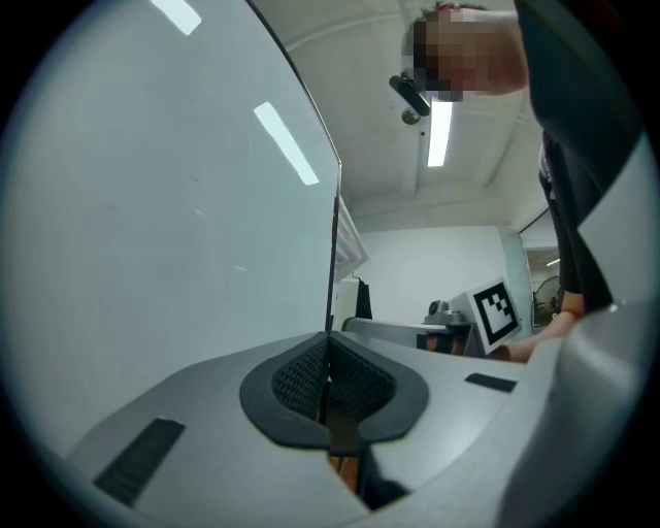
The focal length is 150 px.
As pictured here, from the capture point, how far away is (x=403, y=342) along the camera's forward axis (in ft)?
0.410

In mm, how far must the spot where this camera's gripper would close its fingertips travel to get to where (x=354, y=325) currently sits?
37

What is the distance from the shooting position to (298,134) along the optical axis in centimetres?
26.6

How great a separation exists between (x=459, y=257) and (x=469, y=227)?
0.723 meters

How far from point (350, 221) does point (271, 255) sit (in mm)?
1707

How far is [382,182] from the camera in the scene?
2909 millimetres

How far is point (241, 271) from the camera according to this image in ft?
0.515

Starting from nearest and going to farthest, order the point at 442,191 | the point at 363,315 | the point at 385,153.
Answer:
1. the point at 363,315
2. the point at 385,153
3. the point at 442,191

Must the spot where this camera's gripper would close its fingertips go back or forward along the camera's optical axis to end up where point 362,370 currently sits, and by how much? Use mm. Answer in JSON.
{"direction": "back", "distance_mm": 39}

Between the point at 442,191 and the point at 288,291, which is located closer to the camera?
the point at 288,291

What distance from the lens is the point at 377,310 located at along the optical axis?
258.0cm

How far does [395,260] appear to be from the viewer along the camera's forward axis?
2787 millimetres

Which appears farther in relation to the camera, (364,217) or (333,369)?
(364,217)

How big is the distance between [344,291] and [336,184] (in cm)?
43.8

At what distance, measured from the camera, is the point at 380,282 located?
108.42 inches

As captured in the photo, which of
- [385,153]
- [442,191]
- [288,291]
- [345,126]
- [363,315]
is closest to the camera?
[363,315]

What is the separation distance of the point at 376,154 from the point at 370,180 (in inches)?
25.49

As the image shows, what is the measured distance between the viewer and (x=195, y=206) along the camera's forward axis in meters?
0.107

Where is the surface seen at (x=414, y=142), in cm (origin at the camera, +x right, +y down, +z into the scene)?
(134.5, -191.3, 194.5)

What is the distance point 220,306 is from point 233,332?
33 millimetres

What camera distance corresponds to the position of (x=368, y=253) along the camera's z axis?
306.5 centimetres

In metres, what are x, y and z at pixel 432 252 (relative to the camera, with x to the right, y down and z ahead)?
(1.891, -0.186, 2.559)

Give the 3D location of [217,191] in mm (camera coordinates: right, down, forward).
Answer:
(-111, -70, 126)

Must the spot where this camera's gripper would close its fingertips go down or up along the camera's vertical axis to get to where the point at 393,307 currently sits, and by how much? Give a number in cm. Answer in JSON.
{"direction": "down", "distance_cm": 72.8}

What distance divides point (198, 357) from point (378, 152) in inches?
119.90

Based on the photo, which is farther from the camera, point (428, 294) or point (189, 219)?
point (428, 294)

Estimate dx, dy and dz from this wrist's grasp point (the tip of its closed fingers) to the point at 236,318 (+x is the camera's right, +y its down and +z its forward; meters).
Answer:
(-0.107, 0.006, 0.036)
